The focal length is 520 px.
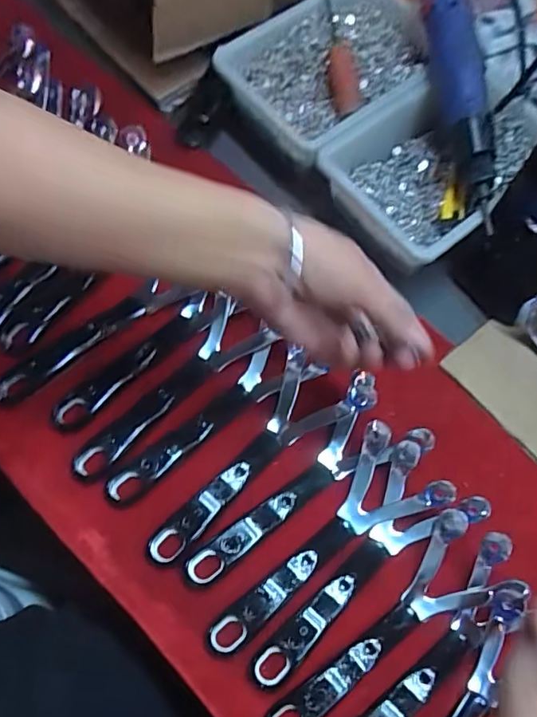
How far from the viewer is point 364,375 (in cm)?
44.9

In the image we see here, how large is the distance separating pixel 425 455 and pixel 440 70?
14.72 inches

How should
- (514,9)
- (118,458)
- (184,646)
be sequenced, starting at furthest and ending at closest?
(514,9) > (118,458) > (184,646)

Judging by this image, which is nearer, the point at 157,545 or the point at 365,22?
the point at 157,545

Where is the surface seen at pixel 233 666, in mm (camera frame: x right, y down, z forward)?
(-27, 239, 344)

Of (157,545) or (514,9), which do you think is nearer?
(157,545)

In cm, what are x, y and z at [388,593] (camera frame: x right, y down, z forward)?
(9.6, 19.4, 38.3)

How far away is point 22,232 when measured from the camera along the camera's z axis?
33.2cm

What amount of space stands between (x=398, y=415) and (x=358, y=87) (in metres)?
0.335

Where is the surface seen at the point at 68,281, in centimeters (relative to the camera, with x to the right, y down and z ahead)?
(-18.4, -5.2, 50.7)

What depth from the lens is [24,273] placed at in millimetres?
510

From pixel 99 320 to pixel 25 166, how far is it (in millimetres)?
187

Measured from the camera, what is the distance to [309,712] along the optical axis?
12.69 inches

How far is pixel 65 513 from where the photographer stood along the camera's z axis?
40.8cm

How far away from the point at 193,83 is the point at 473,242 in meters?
0.351

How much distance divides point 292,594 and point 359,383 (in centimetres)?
18.3

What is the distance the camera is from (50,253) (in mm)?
347

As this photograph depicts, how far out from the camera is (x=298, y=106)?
61.4 cm

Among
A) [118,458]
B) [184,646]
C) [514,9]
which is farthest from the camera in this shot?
[514,9]

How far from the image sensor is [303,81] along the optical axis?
0.638 metres

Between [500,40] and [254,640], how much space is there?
2.087 feet

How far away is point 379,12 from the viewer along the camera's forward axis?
0.666m
